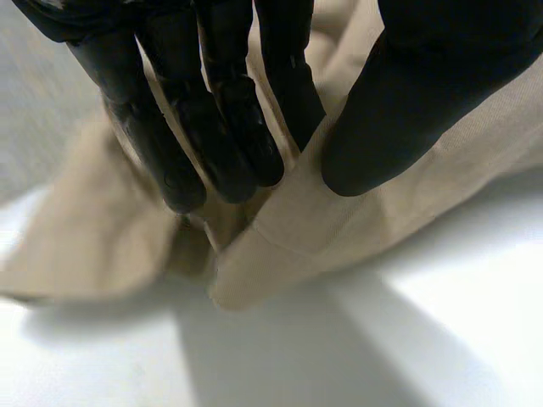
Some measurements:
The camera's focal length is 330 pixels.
In this image, the depth of the spot at pixel column 481, row 330 is roughly 228mm.
The 3D distance between the spot at pixel column 46, row 46 and the spot at pixel column 481, row 330 comes to 702mm.
Out of the spot at pixel column 490, row 327 and the spot at pixel column 3, row 186, closest to the camera is the spot at pixel column 490, row 327.
The distance between the lens and the spot at pixel column 523, row 216 is 291mm.
The distance of the spot at pixel column 2, row 91 from the spot at pixel column 144, row 372 is about 553mm.
The spot at pixel column 2, row 91 is at a depth of 544mm.
Measured from the camera, the spot at pixel column 144, row 372 is 254mm away.
The distance between the lens and the spot at pixel column 46, row 46 is 546mm.
